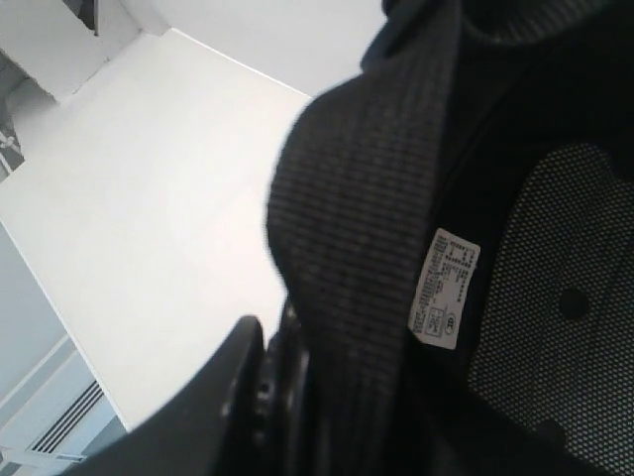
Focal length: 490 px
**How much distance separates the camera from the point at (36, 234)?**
approximately 1.67m

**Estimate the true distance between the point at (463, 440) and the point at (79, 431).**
approximately 3.40m

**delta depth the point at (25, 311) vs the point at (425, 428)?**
approximately 2.25m

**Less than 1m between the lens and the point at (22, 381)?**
no

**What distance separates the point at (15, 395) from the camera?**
approximately 2.51m

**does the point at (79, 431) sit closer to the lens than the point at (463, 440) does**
no

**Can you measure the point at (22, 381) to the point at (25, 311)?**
approximately 0.44m

